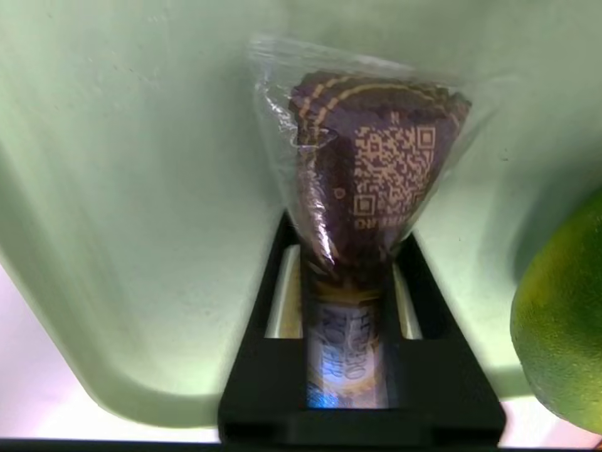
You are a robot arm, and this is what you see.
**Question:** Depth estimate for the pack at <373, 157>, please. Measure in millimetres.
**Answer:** About 77 mm from the camera.

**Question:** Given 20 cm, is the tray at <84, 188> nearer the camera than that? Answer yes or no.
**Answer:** yes

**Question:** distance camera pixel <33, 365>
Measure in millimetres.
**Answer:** Maybe 147 mm.

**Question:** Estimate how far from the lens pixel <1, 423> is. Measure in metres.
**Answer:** Roughly 0.171 m.

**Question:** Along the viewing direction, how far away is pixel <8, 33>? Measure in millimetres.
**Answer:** It's 80 mm away.

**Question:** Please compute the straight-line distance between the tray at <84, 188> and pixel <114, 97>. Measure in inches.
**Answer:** Straight line: 1.0 in.

